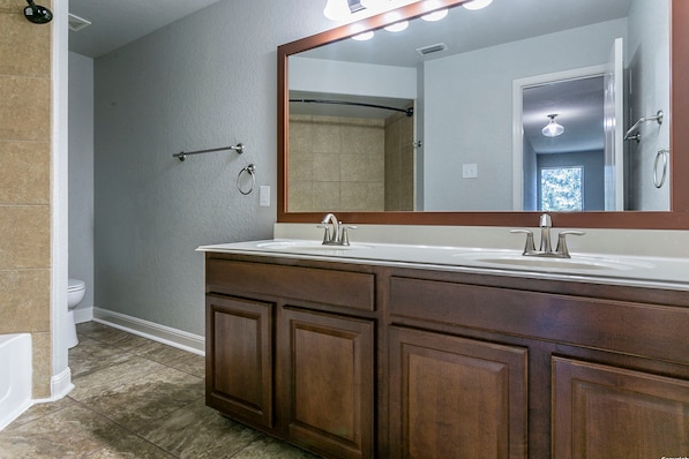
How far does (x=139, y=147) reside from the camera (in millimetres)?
2870

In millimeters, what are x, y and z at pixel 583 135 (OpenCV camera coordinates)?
(871, -344, 1379)

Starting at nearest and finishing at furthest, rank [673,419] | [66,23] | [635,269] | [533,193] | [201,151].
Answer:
[673,419]
[635,269]
[533,193]
[66,23]
[201,151]

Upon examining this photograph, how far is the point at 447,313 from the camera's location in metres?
1.07

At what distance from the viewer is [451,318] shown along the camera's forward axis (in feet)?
3.47

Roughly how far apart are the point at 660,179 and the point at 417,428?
43.7 inches

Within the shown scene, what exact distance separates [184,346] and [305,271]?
1732 mm

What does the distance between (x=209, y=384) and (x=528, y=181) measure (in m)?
1.58

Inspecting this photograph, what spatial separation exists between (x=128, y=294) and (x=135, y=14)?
2051 millimetres

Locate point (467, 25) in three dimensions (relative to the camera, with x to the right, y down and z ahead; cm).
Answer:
(52, -86, 158)

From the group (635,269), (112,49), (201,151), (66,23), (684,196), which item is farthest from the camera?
(112,49)

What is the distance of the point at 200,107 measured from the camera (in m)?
2.49

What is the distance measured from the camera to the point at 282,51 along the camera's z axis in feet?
6.76

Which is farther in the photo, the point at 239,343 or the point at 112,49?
the point at 112,49

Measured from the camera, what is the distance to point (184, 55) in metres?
2.57

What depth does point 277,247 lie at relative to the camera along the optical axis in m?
1.68

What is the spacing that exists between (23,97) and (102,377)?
5.06 feet

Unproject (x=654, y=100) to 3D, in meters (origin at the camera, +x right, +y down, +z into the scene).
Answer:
(1.03, -0.43, 1.25)

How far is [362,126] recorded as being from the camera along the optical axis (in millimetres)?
1886

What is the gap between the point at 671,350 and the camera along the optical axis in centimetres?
80

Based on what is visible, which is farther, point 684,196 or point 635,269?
point 684,196

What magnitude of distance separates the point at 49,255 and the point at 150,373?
2.80 ft

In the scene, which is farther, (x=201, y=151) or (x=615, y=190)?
(x=201, y=151)
